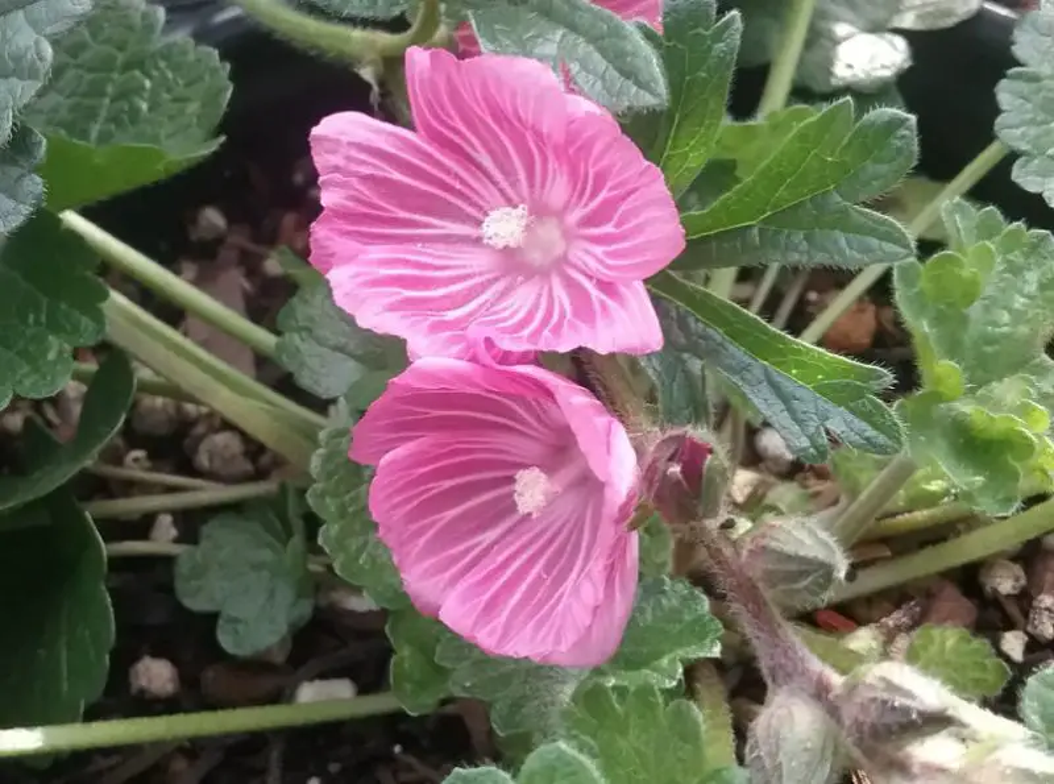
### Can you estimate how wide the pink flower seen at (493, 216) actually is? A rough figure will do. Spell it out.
four centimetres

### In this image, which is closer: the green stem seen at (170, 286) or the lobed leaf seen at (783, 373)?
the lobed leaf

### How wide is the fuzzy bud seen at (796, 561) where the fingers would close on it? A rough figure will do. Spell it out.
one centimetre

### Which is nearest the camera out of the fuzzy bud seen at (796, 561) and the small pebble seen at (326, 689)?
the fuzzy bud

